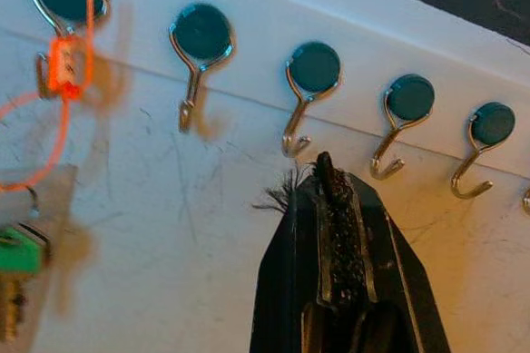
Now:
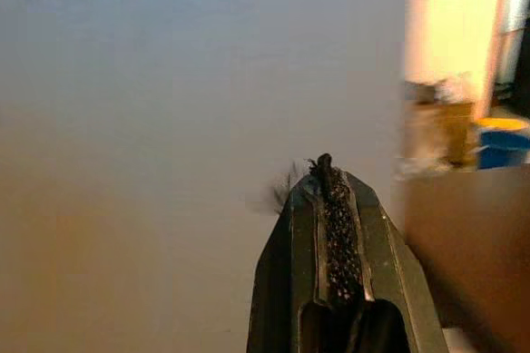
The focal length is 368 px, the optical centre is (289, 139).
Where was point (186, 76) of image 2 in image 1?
hidden
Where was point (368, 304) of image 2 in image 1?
on the gripper
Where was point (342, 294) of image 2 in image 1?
on the gripper
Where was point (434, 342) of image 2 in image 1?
on the gripper
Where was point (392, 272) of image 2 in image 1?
on the gripper
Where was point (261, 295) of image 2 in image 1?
on the gripper
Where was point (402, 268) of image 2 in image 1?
on the gripper
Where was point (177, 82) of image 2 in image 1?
hidden
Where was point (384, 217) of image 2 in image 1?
on the gripper
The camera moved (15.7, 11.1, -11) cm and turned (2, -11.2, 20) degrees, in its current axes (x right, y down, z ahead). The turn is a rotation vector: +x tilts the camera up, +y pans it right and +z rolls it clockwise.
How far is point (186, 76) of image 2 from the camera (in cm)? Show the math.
Match in image 1: hidden, so can't triangulate
Depth by eye: about 27.0 cm
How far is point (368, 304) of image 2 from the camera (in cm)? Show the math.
Match in image 1: it moves with the camera, so can't triangulate
Depth by eye: about 6.7 cm
